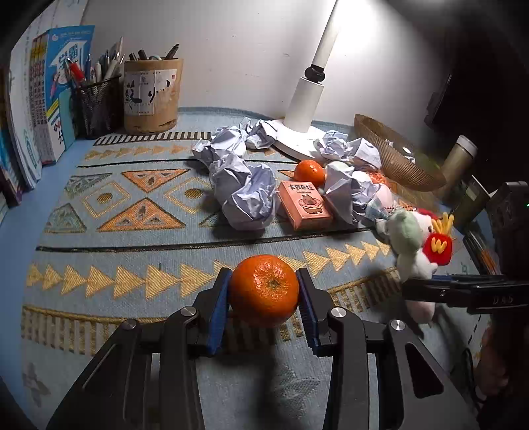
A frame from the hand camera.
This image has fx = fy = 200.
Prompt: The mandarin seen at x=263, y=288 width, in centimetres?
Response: 3.6 centimetres

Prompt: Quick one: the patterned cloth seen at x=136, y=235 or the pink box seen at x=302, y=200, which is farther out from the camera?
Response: the pink box

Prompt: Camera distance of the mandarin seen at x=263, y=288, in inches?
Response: 3.7 inches

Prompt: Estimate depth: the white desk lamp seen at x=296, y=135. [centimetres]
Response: 33.4 centimetres

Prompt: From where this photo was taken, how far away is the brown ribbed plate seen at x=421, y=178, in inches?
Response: 11.2 inches

